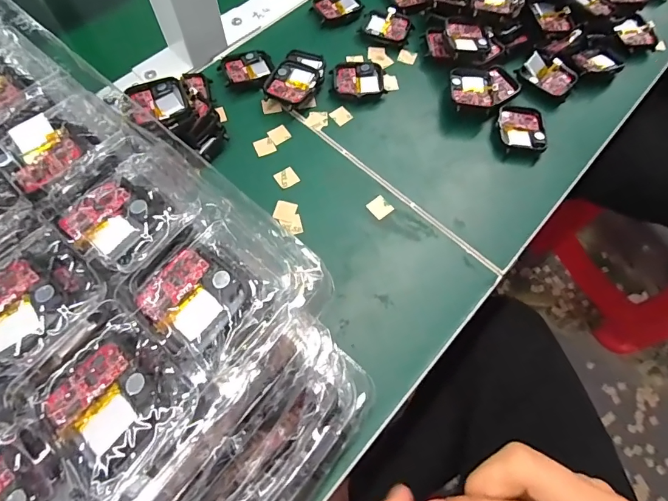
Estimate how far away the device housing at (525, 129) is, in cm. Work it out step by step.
Edge pixels: (498, 129), (544, 129)
Real size ≈ 3.7 cm
Apparent size = 544 − 498 = 46 px
Focal length ≈ 420 px
Distance = focal length × real size / apparent size = 420 × 3.7 / 46 = 33.8 cm
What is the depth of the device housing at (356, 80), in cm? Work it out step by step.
Edge pixels: (332, 80), (384, 80)
Real size ≈ 4.4 cm
Apparent size = 384 − 332 = 52 px
Distance = focal length × real size / apparent size = 420 × 4.4 / 52 = 35.5 cm
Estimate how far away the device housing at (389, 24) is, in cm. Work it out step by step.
Edge pixels: (367, 18), (408, 35)
Real size ≈ 4.2 cm
Apparent size = √((408 − 367)² + (35 − 18)²) = 44 px
Distance = focal length × real size / apparent size = 420 × 4.2 / 44 = 40.1 cm
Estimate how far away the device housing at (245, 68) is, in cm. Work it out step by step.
Edge pixels: (217, 69), (273, 69)
Real size ≈ 4.9 cm
Apparent size = 273 − 217 = 56 px
Distance = focal length × real size / apparent size = 420 × 4.9 / 56 = 36.8 cm
